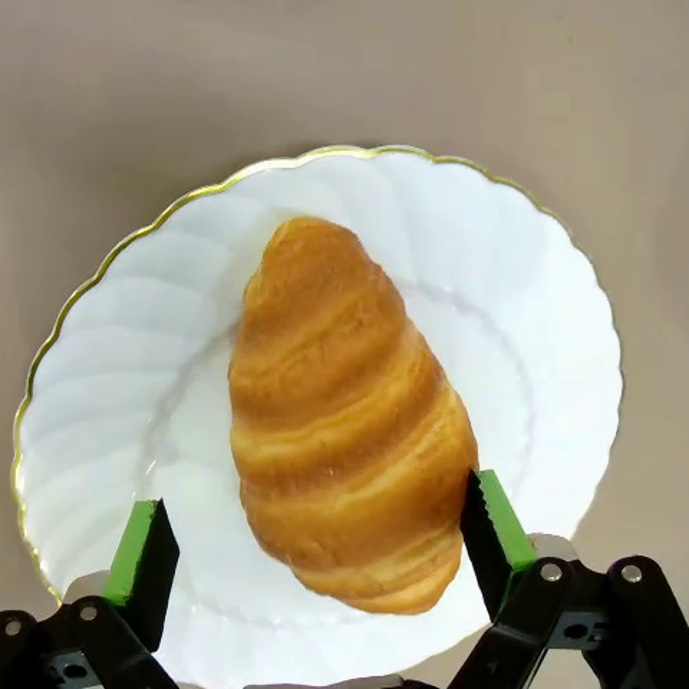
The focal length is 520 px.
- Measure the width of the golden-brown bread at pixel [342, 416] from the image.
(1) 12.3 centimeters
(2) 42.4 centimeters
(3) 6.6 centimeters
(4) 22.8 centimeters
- 3
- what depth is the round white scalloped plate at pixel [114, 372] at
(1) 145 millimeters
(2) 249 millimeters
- 1
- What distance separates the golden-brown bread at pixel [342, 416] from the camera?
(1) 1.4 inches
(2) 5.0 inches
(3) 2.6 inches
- 2
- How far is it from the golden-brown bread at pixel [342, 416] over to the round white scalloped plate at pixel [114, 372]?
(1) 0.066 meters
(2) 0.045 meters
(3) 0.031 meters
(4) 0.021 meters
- 1
